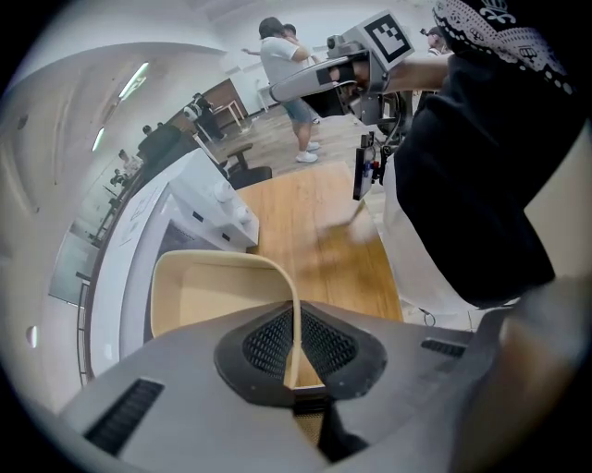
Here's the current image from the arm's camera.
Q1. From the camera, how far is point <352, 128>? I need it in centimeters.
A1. 181.9 cm.

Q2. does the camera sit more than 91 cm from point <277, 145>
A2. Yep.

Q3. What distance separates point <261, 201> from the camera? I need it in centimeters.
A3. 44.6 cm.

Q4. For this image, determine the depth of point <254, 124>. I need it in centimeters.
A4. 305.2 cm.

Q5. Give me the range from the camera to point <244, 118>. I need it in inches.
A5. 139.4 in.

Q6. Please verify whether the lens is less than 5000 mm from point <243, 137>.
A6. Yep.

